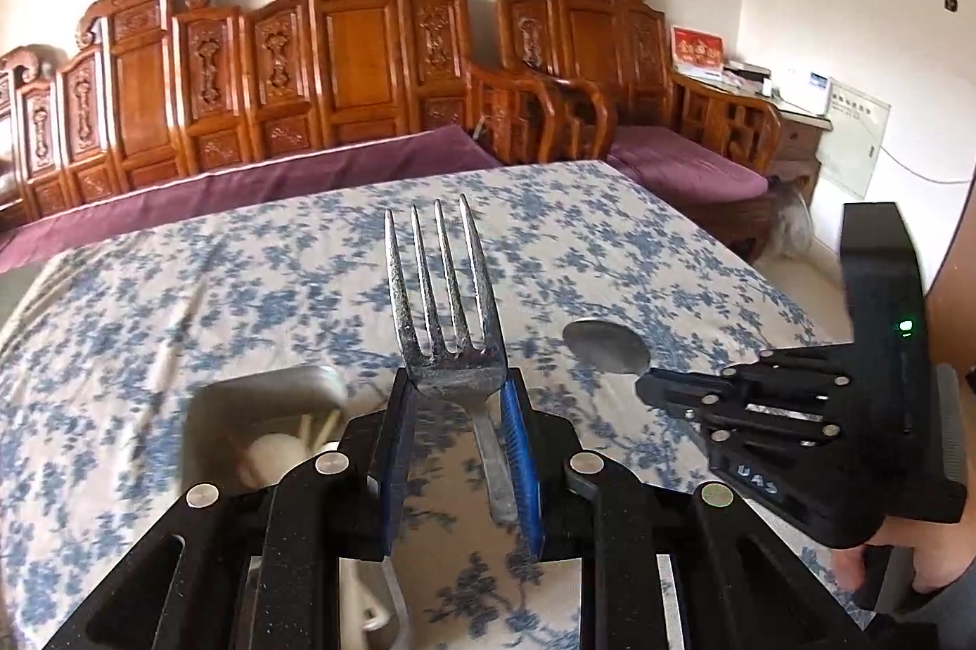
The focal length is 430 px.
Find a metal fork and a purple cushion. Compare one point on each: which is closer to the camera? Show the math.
Metal fork: at (470, 374), depth ≈ 11.9 cm
Purple cushion: at (685, 174), depth ≈ 97.5 cm
Depths: 11.9 < 97.5
Answer: metal fork
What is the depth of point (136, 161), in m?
1.05
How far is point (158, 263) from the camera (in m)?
0.50
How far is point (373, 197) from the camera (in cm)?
65.1
